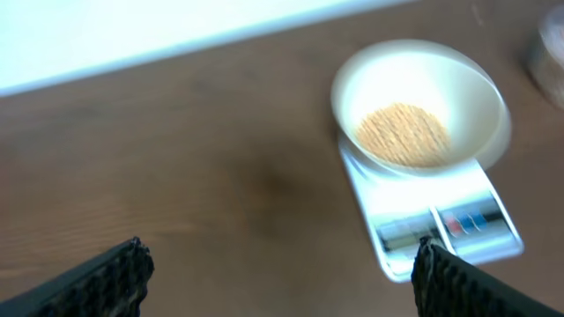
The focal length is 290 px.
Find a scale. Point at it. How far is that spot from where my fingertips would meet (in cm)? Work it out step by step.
Where the fingertips would meet: pixel (281, 260), depth ≈ 9.5 cm
Scale: pixel (445, 206), depth ≈ 32.2 cm
Forward = object depth - fingertip depth = 32.2 - 9.5 = 22.7 cm
Right of the fingertips ≈ 18.3 cm
Down from the fingertips ≈ 2.0 cm
Distance = √(forward² + right² + down²) = √(22.7² + 18.3² + 2.0²) = 29.2 cm
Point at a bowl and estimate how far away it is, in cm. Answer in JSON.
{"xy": [411, 71], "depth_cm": 34.9}
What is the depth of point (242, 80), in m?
0.48
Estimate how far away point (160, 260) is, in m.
0.35
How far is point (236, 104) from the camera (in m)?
0.45
